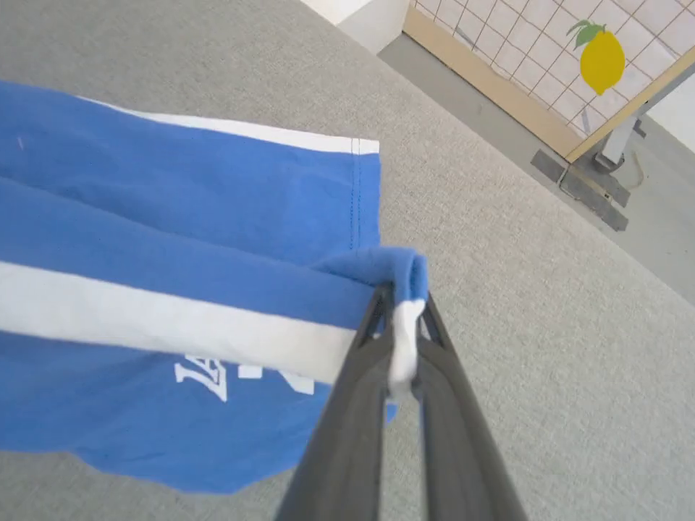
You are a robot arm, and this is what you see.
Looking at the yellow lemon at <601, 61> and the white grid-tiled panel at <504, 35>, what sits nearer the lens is the yellow lemon.
